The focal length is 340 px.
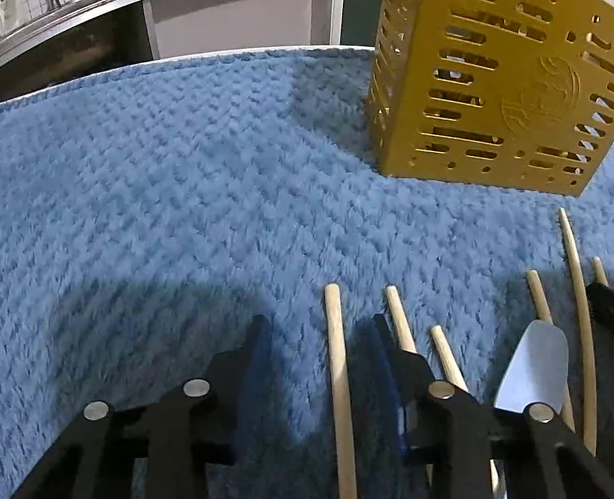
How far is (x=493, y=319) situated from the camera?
12.7 centimetres

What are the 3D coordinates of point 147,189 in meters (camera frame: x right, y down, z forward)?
(-0.085, -0.031, 0.165)

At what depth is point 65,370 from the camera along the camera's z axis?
4.25 inches

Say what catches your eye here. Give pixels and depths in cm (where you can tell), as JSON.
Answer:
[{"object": "pale blue spatula", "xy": [536, 370], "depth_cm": 10.6}, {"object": "blue towel", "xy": [125, 199], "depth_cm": 16.1}, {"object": "sink", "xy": [42, 22]}]

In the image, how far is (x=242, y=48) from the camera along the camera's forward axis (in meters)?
0.909

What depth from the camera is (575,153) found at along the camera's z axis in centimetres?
15.0

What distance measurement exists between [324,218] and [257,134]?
75 mm

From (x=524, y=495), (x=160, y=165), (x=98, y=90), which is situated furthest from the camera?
(x=98, y=90)

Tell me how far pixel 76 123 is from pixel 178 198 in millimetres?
144

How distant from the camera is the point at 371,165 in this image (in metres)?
0.180

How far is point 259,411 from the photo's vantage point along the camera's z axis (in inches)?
4.20

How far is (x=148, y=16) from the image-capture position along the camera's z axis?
0.620 m

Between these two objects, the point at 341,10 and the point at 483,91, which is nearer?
the point at 483,91

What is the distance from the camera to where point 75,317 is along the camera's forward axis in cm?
12.2

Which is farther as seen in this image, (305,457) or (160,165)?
(160,165)

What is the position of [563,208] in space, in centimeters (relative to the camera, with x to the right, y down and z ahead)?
(15.6, -2.4, 16.4)

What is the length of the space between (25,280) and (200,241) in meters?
0.101

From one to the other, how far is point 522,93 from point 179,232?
0.578ft
